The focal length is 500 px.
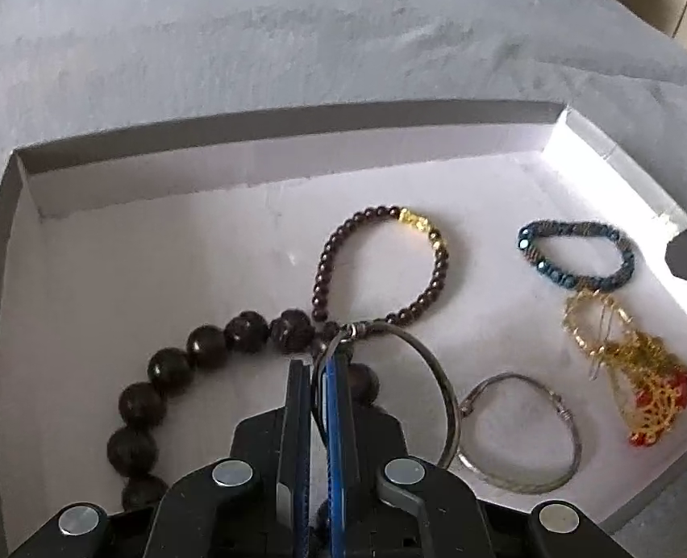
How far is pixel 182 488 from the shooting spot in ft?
0.235

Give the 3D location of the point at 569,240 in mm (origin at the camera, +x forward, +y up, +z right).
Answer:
(231, 18, 113)

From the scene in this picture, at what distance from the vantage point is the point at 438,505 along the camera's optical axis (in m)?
0.070

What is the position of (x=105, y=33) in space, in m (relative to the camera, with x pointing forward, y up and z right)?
(0.319, 0.189, -0.184)

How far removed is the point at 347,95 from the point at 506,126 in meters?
0.104

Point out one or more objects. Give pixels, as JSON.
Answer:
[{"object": "large dark bead bracelet", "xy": [190, 357]}]

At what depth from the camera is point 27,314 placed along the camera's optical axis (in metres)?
0.144

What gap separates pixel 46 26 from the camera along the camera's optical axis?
1.049ft

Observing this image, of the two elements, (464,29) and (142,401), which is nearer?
(142,401)

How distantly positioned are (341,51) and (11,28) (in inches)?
11.23

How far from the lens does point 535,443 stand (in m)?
0.155

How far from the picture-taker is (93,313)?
6.26 inches

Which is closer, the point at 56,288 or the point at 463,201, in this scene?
the point at 56,288

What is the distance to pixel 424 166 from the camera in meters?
0.247

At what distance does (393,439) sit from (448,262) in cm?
12.4

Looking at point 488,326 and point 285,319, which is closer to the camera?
point 285,319

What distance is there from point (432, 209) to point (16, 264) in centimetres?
17.7

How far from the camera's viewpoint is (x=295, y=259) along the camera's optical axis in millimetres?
193
